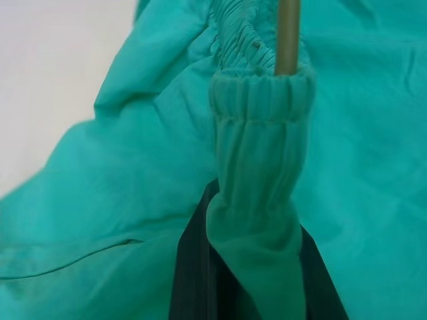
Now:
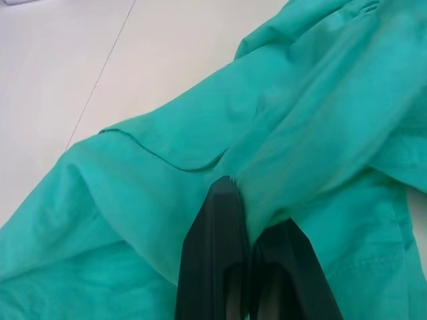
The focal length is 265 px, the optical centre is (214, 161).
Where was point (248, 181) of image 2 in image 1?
moved
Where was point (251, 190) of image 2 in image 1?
moved
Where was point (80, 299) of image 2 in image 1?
out of view
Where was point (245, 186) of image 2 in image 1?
moved
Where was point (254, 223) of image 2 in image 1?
moved
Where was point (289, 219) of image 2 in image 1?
on the gripper
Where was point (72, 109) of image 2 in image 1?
out of view
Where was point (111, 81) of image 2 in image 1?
out of view
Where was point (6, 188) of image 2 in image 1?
out of view
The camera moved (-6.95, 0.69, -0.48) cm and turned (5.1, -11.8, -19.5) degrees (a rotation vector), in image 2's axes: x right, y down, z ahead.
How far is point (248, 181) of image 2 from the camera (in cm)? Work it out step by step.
In image 1: it moved, so can't triangulate
Depth by eye ≈ 7.7 cm
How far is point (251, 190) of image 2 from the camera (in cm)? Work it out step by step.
In image 1: it moved, so can't triangulate
Depth by eye ≈ 7.5 cm
